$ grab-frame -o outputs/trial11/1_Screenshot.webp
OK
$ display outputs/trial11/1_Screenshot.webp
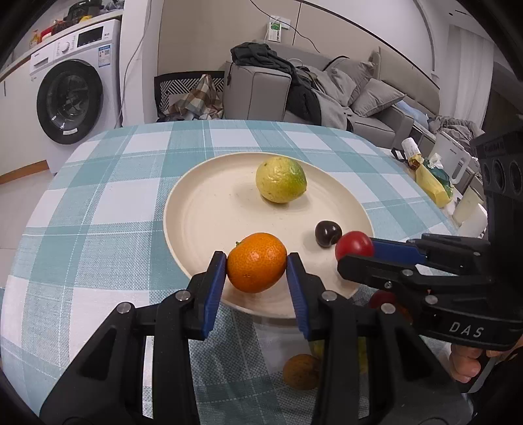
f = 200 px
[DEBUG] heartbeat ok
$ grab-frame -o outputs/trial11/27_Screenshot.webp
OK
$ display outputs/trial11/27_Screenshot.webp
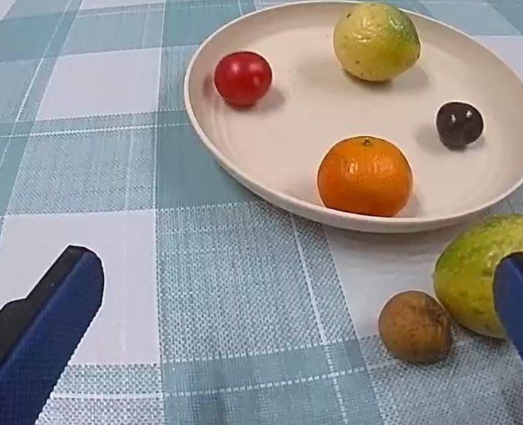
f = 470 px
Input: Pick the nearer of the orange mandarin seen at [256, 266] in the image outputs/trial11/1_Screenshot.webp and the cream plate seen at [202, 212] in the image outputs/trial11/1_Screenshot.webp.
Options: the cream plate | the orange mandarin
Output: the orange mandarin
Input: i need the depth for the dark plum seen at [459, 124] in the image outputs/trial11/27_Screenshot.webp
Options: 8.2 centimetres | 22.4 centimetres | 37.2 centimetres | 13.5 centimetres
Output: 22.4 centimetres
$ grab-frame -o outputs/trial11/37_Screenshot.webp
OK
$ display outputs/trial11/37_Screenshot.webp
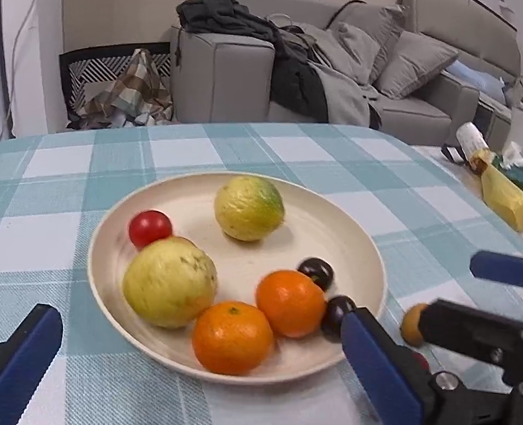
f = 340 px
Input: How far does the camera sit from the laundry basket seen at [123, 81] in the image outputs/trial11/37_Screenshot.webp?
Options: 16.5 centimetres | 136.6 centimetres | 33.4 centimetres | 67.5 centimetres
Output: 136.6 centimetres
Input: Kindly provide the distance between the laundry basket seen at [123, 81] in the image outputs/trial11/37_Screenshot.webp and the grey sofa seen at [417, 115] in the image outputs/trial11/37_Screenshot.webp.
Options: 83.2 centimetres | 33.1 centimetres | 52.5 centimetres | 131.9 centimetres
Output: 131.9 centimetres
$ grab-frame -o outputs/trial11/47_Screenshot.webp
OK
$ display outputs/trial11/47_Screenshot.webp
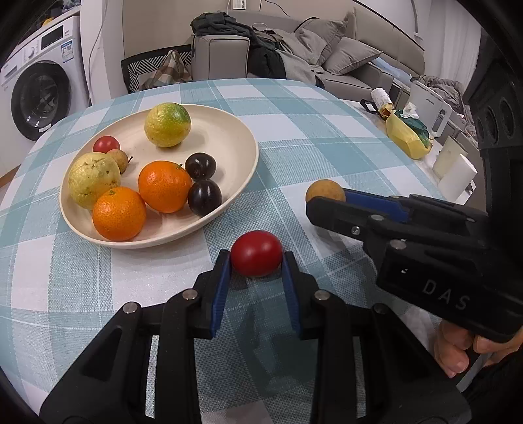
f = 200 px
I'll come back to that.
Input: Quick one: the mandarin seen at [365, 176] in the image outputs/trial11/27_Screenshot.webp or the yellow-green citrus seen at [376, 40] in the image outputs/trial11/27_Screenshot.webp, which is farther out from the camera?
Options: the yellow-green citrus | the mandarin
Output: the yellow-green citrus
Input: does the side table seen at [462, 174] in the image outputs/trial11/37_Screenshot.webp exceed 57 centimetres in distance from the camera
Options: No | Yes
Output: Yes
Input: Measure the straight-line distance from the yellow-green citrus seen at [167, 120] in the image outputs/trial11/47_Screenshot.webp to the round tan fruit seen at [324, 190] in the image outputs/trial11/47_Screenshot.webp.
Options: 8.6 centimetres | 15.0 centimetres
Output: 15.0 centimetres
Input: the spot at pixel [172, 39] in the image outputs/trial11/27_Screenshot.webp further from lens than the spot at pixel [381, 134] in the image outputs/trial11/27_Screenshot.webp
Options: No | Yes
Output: Yes
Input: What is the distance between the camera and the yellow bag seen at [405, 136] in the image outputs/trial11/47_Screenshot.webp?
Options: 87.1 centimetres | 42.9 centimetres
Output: 42.9 centimetres
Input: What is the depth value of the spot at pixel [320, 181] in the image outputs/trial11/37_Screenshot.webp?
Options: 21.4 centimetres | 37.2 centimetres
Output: 37.2 centimetres
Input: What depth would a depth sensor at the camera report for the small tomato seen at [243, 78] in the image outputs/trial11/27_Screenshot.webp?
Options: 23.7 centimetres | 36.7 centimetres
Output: 23.7 centimetres
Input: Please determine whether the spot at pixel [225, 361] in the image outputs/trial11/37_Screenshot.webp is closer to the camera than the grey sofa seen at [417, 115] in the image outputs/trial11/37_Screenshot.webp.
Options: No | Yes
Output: Yes
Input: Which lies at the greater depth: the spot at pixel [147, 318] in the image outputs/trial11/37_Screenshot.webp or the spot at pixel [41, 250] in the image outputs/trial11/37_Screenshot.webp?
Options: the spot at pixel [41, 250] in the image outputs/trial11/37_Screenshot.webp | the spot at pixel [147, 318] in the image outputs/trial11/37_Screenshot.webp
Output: the spot at pixel [41, 250] in the image outputs/trial11/37_Screenshot.webp
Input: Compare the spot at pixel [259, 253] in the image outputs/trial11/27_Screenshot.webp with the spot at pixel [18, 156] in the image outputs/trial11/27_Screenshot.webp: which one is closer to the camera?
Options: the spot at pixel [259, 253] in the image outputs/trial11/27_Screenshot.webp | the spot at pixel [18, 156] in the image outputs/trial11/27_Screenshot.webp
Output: the spot at pixel [259, 253] in the image outputs/trial11/27_Screenshot.webp
